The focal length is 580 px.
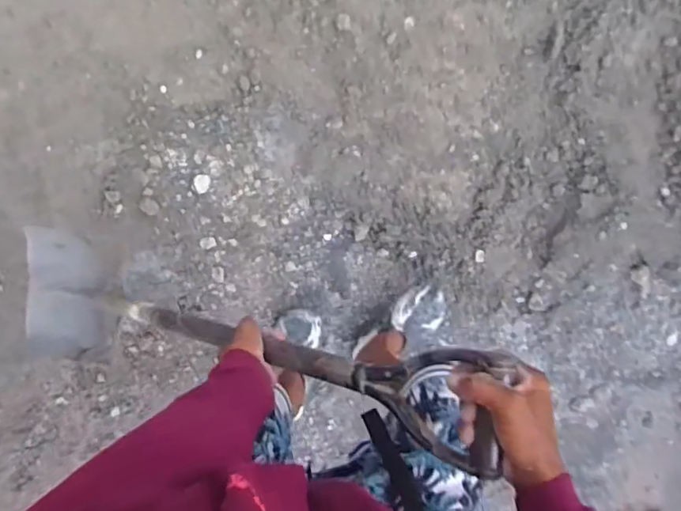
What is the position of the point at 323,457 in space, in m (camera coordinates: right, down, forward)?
(-0.044, 0.505, 1.460)

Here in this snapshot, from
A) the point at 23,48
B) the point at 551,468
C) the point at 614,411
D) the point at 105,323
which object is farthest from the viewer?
the point at 614,411

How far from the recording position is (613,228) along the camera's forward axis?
4.712ft

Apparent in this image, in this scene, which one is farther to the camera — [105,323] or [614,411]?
[614,411]

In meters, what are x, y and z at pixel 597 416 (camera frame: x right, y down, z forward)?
(0.688, 0.431, 1.566)

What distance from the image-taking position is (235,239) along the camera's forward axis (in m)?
1.409

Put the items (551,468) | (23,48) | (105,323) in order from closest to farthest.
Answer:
(551,468) < (105,323) < (23,48)

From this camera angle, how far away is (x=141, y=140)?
4.451 ft

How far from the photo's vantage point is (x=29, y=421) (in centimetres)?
145.6

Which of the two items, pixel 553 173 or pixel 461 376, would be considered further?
pixel 553 173

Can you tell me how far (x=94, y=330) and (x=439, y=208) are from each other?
82.4 centimetres

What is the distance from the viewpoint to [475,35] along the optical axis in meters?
1.404

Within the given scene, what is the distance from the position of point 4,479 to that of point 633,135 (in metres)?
1.789

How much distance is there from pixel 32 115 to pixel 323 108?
678mm

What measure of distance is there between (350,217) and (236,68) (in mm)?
442

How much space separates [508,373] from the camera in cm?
54.7

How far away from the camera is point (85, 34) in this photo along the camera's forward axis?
1362mm

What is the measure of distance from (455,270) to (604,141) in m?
0.491

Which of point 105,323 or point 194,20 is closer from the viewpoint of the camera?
point 105,323

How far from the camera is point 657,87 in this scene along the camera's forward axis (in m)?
1.459

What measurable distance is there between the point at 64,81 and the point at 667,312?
5.186 ft

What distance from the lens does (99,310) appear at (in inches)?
41.72

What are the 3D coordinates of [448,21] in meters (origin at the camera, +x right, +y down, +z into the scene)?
(0.258, -0.557, 1.394)
